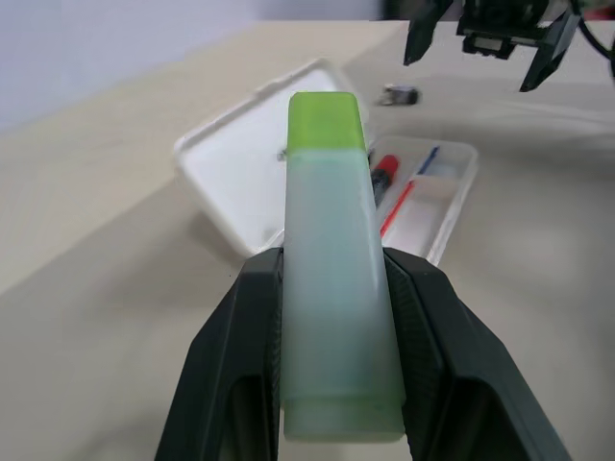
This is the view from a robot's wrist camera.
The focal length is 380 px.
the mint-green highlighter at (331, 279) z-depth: 0.08 meters.
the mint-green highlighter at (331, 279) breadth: 0.02 meters.
